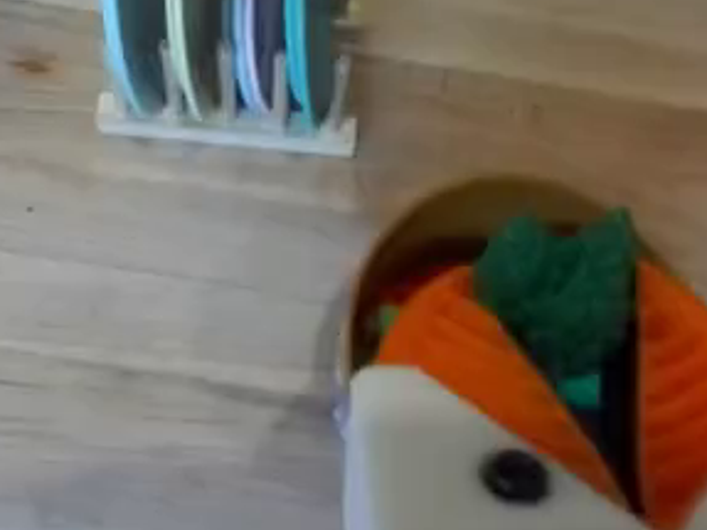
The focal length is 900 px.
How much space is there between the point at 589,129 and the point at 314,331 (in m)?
0.19

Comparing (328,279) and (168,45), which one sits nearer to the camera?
(168,45)

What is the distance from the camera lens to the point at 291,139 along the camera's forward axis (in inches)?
17.69

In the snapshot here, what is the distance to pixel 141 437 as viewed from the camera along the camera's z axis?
1.296 feet

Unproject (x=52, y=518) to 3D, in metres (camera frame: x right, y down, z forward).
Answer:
(-0.127, 0.107, 0.378)

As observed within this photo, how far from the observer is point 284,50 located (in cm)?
40.6

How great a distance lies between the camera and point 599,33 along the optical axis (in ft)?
1.65

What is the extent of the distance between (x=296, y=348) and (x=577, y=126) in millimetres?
195

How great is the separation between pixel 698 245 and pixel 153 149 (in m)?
0.28

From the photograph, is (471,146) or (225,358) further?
(471,146)

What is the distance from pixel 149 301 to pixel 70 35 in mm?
152

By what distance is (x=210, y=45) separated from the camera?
388 mm

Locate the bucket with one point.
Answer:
(420, 228)

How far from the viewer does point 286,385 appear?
412mm

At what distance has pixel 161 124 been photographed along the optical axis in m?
0.44

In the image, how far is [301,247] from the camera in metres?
0.44

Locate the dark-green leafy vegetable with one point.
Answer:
[560,284]

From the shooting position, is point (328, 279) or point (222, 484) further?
point (328, 279)

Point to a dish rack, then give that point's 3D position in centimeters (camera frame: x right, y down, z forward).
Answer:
(227, 129), at (-6.3, -6.7, 44.4)

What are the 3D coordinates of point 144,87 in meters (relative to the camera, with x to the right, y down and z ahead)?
(-0.091, -0.077, 0.386)
